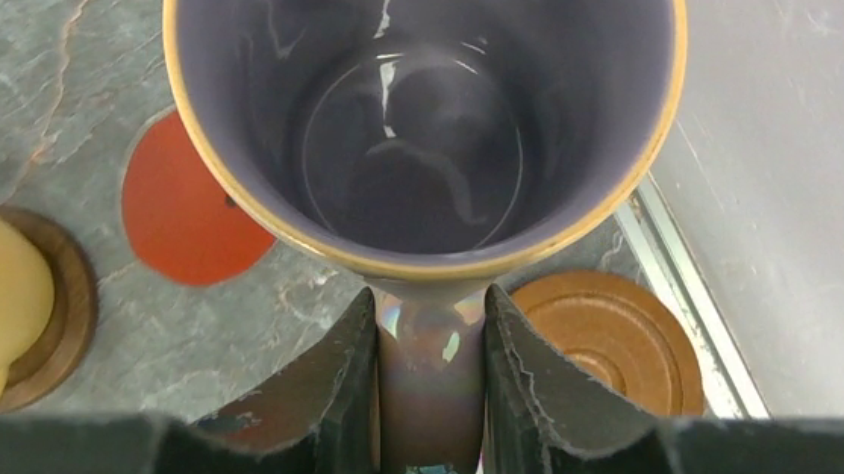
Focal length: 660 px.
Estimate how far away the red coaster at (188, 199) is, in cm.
30.1
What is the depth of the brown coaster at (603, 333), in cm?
30.0
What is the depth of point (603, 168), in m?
0.122
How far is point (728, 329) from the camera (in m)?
0.350
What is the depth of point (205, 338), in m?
0.289
